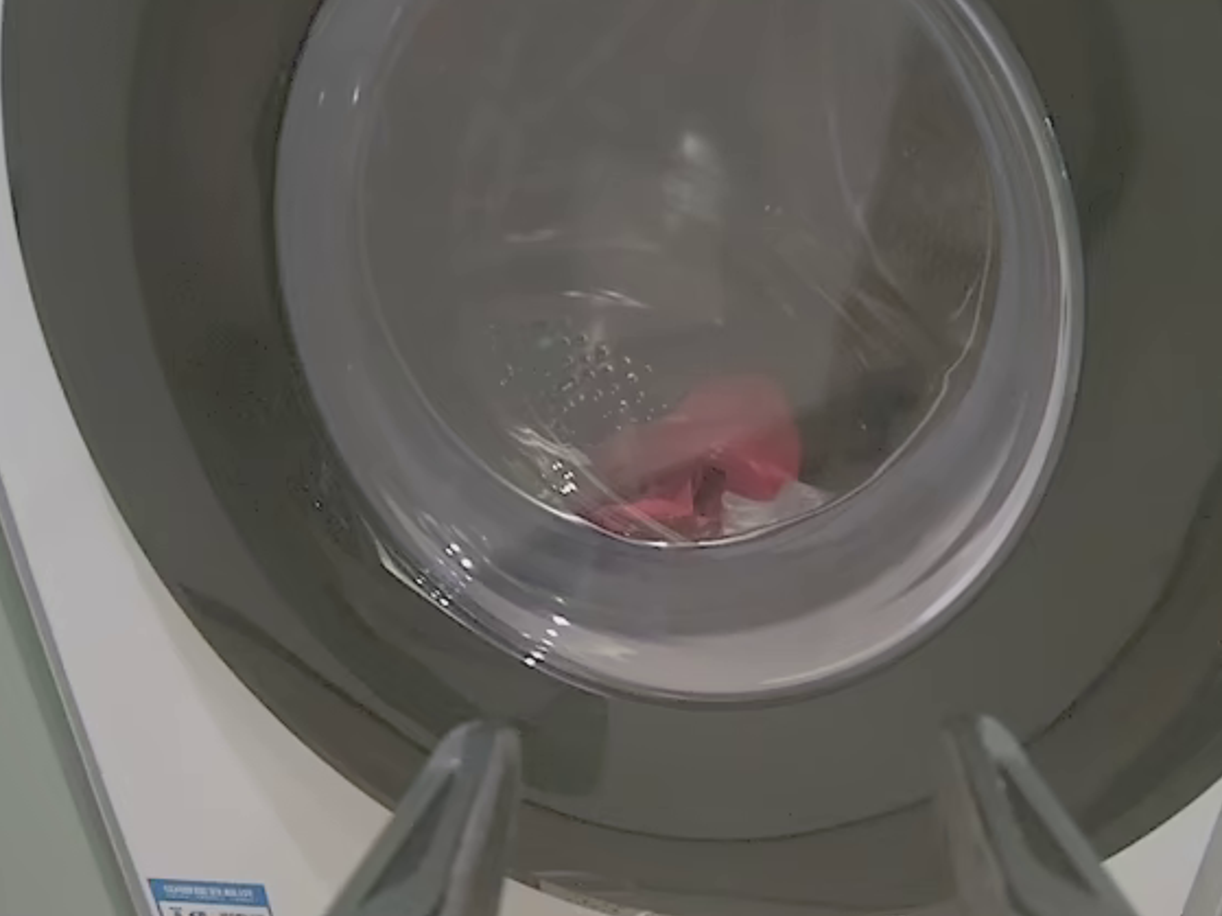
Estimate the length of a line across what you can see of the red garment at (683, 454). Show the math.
True size ≈ 5.9 cm
Opposite edges: (661, 417), (723, 523)
Size in the image = sqrt((723 - 661)^2 + (523 - 417)^2) = 123 px
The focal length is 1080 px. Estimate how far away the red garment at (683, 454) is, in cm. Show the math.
Depth = focal length * true size / size in the image = 1080 * 5.9 / 123 = 51.8 cm
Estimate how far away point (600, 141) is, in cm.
43.0
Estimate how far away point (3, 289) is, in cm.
43.1
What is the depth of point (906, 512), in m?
0.493
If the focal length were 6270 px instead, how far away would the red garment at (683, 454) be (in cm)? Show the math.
Depth = focal length * true size / size in the image = 6270 * 5.9 / 123 = 300.8 cm
